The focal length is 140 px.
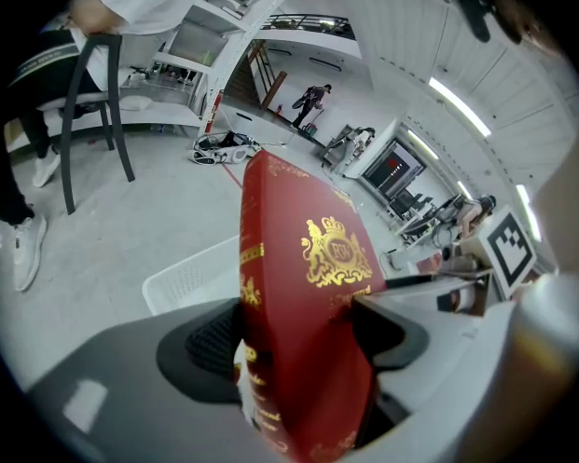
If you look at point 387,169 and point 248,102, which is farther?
point 387,169

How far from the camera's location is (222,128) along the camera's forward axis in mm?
1434

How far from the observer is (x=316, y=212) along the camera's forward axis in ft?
0.41

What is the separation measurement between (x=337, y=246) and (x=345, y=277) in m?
0.03

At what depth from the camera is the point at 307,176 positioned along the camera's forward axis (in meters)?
0.14

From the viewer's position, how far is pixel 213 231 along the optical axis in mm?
594

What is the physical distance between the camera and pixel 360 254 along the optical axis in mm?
134

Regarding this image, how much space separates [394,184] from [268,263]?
7357 millimetres

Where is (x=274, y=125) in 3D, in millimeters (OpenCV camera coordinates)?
(-268, -1780, 2024)

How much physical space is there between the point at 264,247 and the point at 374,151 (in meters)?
5.27

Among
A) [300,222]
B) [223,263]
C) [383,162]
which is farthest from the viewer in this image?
[383,162]

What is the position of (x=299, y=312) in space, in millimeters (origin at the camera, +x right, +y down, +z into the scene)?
(6, 52, 83)

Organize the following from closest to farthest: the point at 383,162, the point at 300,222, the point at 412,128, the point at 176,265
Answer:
the point at 300,222, the point at 176,265, the point at 412,128, the point at 383,162

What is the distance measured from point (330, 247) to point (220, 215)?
0.68 meters

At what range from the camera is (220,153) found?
0.89 metres

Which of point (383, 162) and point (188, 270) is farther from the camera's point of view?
point (383, 162)

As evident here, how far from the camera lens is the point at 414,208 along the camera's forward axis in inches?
105.48

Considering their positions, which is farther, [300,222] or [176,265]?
[176,265]

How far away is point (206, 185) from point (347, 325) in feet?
2.97

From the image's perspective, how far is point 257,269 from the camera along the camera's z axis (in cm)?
8.7

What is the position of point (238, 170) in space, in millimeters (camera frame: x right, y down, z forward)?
(-402, -470, 1019)

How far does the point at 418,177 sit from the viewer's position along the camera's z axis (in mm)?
4256
